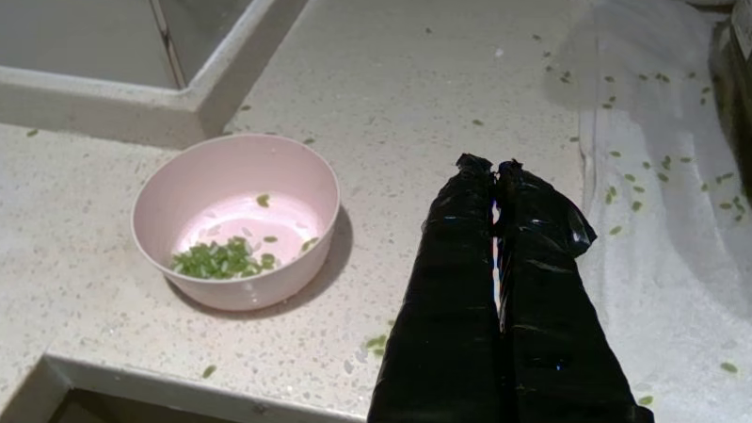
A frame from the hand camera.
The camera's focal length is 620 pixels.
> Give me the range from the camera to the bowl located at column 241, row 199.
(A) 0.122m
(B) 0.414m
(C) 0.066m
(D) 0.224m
B
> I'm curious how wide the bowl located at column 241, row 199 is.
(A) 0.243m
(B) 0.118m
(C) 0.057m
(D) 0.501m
B
